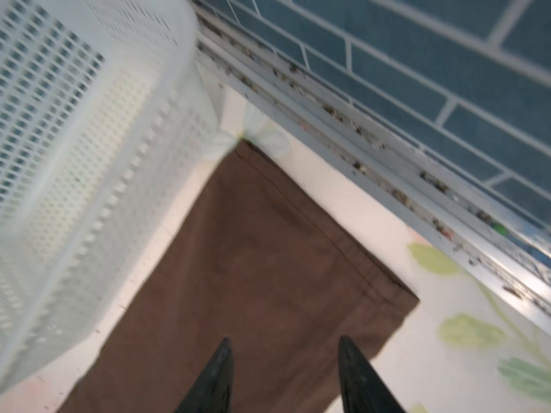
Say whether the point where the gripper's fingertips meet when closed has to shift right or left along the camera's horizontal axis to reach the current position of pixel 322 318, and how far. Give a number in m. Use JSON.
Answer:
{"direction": "right", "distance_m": 0.039}

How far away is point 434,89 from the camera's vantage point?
16.5cm

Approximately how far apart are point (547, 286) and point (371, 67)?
21.8 cm

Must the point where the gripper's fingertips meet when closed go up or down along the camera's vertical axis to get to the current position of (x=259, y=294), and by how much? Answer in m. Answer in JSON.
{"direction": "down", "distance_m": 0.025}

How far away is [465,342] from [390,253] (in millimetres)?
79

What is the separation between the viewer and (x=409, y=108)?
0.201m

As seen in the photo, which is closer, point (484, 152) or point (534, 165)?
point (534, 165)

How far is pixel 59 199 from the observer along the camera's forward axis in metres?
0.321

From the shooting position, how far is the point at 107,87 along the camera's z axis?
1.064 feet

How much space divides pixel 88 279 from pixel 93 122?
0.223m

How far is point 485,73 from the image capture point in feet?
0.423

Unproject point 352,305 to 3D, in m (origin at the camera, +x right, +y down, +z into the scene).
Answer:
(0.066, 0.079, 0.194)

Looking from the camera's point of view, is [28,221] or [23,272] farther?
[28,221]

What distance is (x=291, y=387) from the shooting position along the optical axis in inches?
7.80

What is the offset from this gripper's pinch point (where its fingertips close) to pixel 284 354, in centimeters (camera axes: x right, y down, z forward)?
(0.6, 7.1, 11.2)

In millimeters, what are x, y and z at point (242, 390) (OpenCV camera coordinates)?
(-30, 159, 210)

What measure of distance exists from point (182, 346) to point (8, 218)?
0.286m

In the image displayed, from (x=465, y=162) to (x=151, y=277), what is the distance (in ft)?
1.090

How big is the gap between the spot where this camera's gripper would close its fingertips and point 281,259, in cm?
12.6

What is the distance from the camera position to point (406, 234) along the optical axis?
19.2 cm

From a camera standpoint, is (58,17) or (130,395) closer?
(130,395)

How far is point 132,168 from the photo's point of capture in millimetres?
172

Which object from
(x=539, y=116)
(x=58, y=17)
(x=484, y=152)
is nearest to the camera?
(x=539, y=116)

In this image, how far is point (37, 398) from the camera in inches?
11.03

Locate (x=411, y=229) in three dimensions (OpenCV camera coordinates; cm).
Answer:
(11.4, 1.8, 19.2)

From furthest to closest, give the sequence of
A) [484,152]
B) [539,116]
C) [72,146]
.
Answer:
[72,146] > [484,152] > [539,116]

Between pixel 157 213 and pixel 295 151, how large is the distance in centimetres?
15.4
